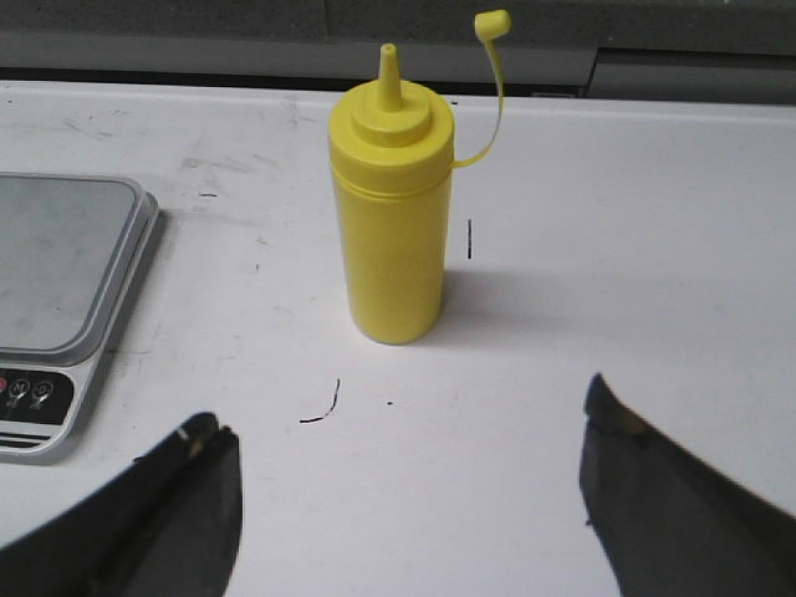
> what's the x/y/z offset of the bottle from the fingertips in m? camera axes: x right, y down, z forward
[-0.004, -0.102, 0.156]
